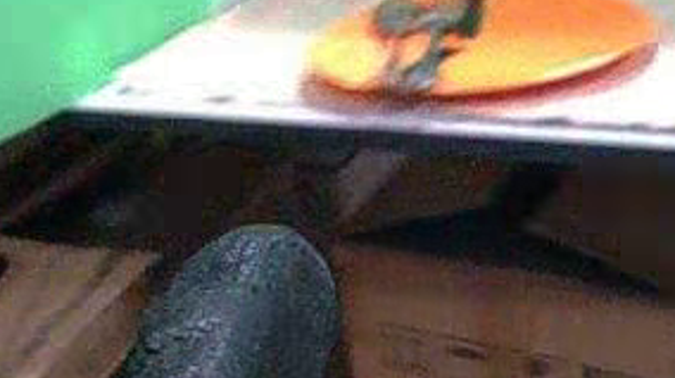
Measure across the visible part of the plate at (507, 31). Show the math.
Actual size ≈ 22.2 cm
Opposite edges: (313, 42), (657, 23)
Size in pixels = √((657 - 313)² + (42 - 23)²) = 345 px
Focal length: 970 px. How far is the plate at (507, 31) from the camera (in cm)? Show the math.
Depth = focal length × actual size / size in pixels = 970 × 22.2 / 345 = 62.4 cm
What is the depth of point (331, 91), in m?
0.589
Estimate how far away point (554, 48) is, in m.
0.607
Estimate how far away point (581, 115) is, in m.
0.525
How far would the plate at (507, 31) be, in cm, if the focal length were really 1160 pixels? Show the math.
Depth = focal length × actual size / size in pixels = 1160 × 22.2 / 345 = 74.6 cm
